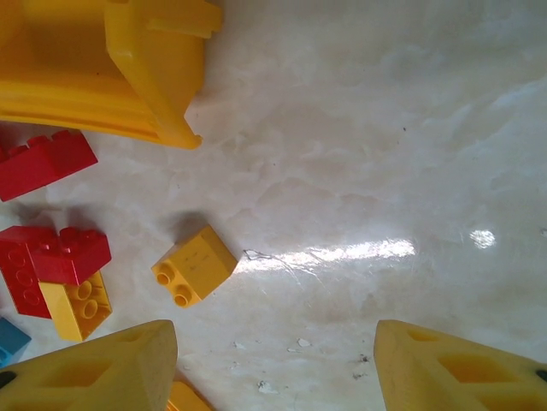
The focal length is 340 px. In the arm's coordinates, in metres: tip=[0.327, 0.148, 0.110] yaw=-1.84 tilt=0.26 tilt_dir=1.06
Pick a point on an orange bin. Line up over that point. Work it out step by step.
Orange bin: at (107, 66)
Spot straight below the gripper: (320, 205)
Error right in the picture ≈ -0.116 m
Error up in the picture ≈ 0.072 m
Picture right, in the arm's axes = (cos(yaw), sin(yaw)) = (cos(-1.84), sin(-1.84)) = (-0.266, -0.964)
Picture up, in the arm's axes = (-sin(yaw), cos(yaw)) = (0.964, -0.266)
Move = error right · picture right + error up · picture up = -0.116 · (-0.266, -0.964) + 0.072 · (0.964, -0.266) = (0.100, 0.093) m
New position = tip + move = (0.327, 0.148) + (0.100, 0.093) = (0.427, 0.241) m
Length of the move = √(0.100² + 0.093²) = 0.137 m
Lined up to begin with (within 0.02 m)? 0.137 ≥ 0.02, so no
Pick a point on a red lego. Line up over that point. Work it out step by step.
Red lego: at (31, 166)
Spot straight below the gripper: (320, 205)
Error right in the picture ≈ -0.151 m
Error up in the picture ≈ 0.022 m
Picture right, in the arm's axes = (cos(yaw), sin(yaw)) = (cos(-1.84), sin(-1.84)) = (-0.266, -0.964)
Picture up, in the arm's axes = (-sin(yaw), cos(yaw)) = (0.964, -0.266)
Move = error right · picture right + error up · picture up = -0.151 · (-0.266, -0.964) + 0.022 · (0.964, -0.266) = (0.061, 0.140) m
New position = tip + move = (0.327, 0.148) + (0.061, 0.140) = (0.388, 0.288) m
Length of the move = √(0.061² + 0.140²) = 0.153 m
Lined up to begin with (within 0.02 m)? 0.153 ≥ 0.02, so no
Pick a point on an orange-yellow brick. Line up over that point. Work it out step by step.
Orange-yellow brick: at (194, 267)
Spot straight below the gripper: (320, 205)
Error right in the picture ≈ -0.067 m
Error up in the picture ≈ -0.035 m
Picture right, in the arm's axes = (cos(yaw), sin(yaw)) = (cos(-1.84), sin(-1.84)) = (-0.266, -0.964)
Picture up, in the arm's axes = (-sin(yaw), cos(yaw)) = (0.964, -0.266)
Move = error right · picture right + error up · picture up = -0.067 · (-0.266, -0.964) + (-0.035) · (0.964, -0.266) = (-0.016, 0.074) m
New position = tip + move = (0.327, 0.148) + (-0.016, 0.074) = (0.311, 0.222) m
Length of the move = √((-0.016)² + 0.074²) = 0.076 m
Lined up to begin with (within 0.02 m)? 0.076 ≥ 0.02, so no
